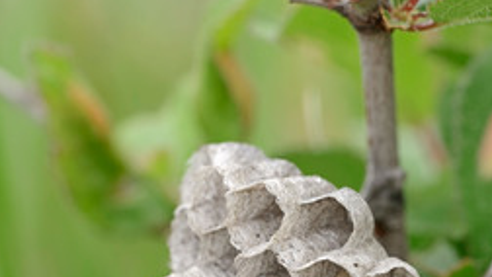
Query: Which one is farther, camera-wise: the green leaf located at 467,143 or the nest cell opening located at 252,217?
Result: The green leaf.
